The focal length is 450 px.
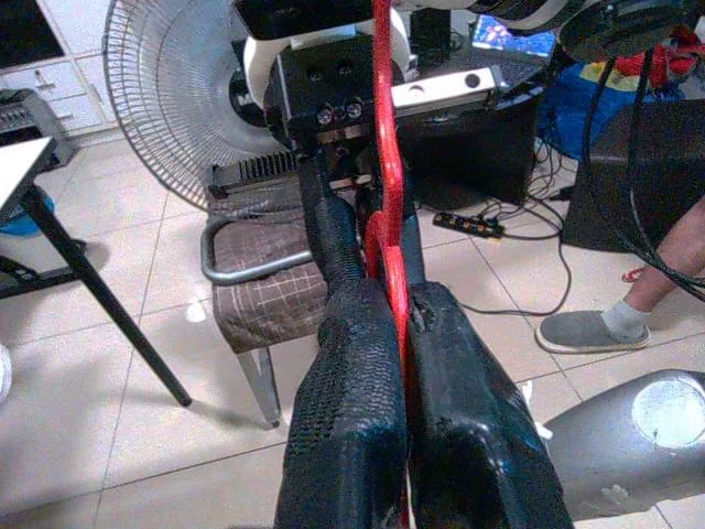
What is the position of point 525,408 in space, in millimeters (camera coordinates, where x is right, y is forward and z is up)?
(24, 64, -20)

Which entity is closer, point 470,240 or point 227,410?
point 227,410

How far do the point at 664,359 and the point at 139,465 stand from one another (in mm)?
1270

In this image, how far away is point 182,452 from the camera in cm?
101.2

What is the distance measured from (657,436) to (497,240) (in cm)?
121.8

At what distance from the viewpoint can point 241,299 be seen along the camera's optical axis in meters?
0.806

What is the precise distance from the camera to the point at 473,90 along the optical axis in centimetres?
13.3

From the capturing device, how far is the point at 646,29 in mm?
253

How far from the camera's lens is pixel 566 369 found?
1102 millimetres

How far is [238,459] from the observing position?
0.986 m

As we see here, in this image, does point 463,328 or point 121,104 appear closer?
point 463,328

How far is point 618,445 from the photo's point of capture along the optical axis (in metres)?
0.301

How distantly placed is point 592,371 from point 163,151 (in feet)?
3.485

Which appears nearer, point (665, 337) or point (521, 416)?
point (521, 416)

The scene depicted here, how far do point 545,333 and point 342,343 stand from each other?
1213mm

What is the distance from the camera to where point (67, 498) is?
96.7cm

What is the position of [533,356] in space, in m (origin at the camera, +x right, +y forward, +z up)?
(0.455, 1.144, -0.229)

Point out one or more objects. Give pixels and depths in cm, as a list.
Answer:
- standing fan [188, 99]: 66.0 cm
